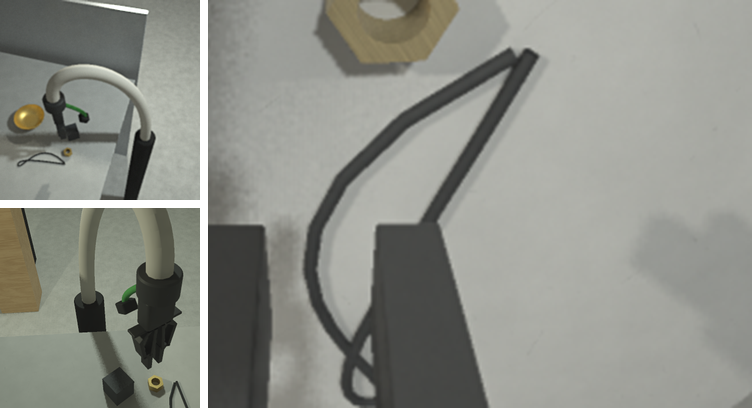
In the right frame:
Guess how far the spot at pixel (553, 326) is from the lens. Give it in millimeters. About 312 millimeters.
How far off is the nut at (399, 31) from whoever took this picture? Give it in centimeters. About 19.5 centimeters from the camera.
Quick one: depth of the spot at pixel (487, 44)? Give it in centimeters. Estimated at 21.4 centimeters.
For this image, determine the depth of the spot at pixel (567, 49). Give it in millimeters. Around 221 millimeters.
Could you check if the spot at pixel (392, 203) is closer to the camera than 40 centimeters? Yes
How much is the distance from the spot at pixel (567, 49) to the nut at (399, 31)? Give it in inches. That's roughly 2.3 inches.
